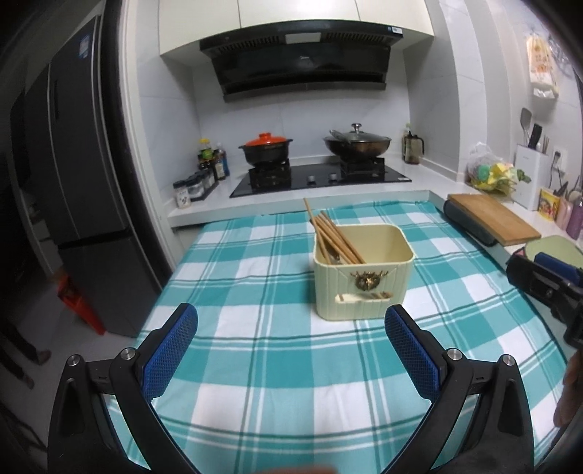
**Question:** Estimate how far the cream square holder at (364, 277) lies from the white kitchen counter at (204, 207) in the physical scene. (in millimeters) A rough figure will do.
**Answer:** 684

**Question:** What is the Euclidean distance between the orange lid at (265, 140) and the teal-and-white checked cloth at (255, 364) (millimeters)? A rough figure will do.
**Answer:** 876

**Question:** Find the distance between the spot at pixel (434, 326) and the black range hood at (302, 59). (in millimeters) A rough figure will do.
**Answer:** 1145

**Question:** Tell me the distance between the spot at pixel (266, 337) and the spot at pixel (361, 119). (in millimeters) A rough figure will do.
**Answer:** 1227

